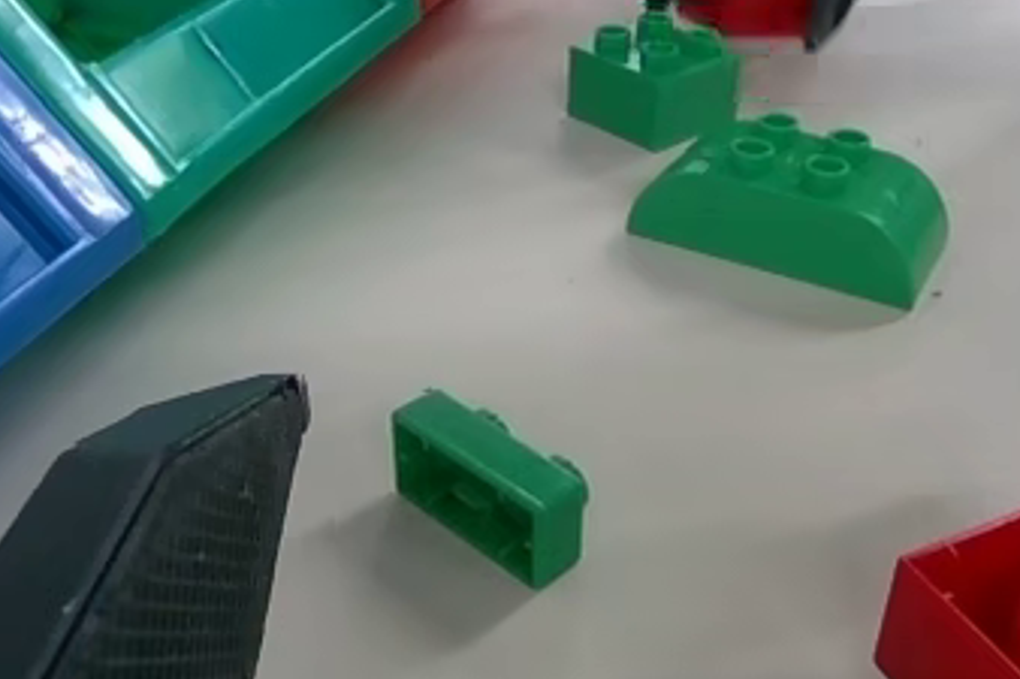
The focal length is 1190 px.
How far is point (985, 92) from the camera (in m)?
0.335
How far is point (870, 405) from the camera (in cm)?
21.1
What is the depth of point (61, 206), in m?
0.181
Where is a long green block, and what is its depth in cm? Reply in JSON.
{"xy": [245, 13], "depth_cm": 24.2}
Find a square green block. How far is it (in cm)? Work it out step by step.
Pixel: (656, 86)
Edge pixels: (571, 49), (735, 110)
Apparent span = √((735 - 571)² + (110 - 49)²) = 175 px
Physical span ≈ 4.5 cm
Distance = focal length · physical span / apparent span = 1190 · 4.5 / 175 = 30.6 cm
